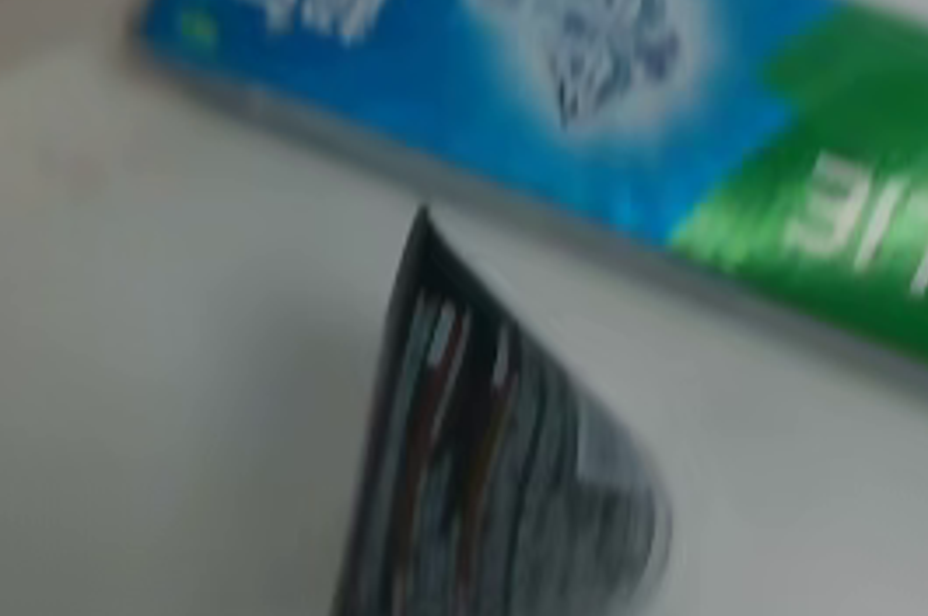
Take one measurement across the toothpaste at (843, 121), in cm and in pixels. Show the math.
Physical size: about 5.4 cm
Edge pixels: (770, 301), (888, 12)
Apparent size = sqrt((888 - 770)^2 + (301 - 12)^2) = 312 px
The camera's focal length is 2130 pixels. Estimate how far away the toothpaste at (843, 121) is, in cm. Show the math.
Distance from the camera = focal length * physical size / apparent size = 2130 * 5.4 / 312 = 36.9 cm
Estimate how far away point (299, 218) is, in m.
0.429
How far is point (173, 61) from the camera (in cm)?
40.9
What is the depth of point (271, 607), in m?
0.412
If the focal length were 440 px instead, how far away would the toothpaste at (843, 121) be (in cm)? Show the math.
Distance from the camera = focal length * physical size / apparent size = 440 * 5.4 / 312 = 7.6 cm
